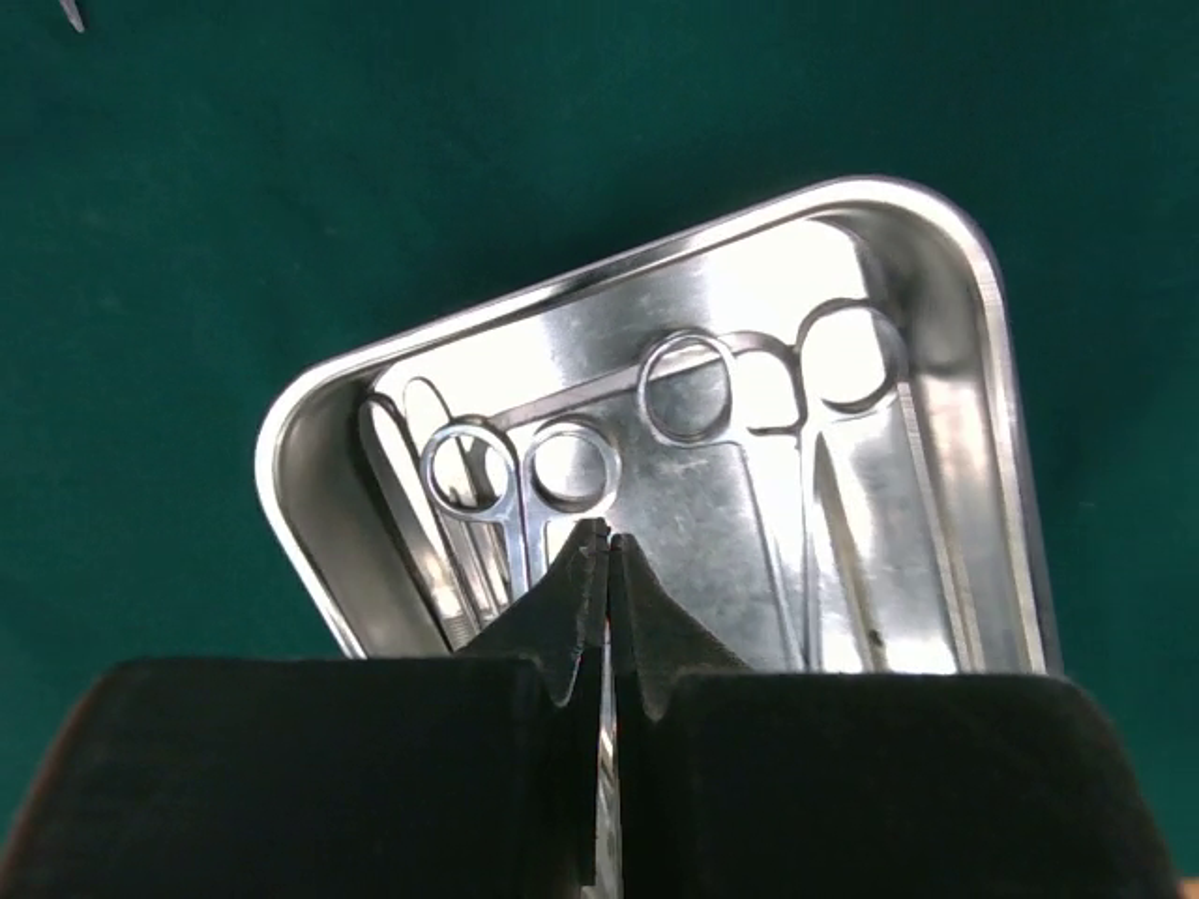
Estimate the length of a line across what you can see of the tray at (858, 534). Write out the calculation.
Actual size ≈ 16.2 cm
Edge pixels: (265, 425), (1020, 425)
Size in pixels = 1020 - 265 = 755 px
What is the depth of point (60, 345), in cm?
19.3
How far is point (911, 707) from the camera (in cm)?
3.3
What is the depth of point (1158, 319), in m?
0.186
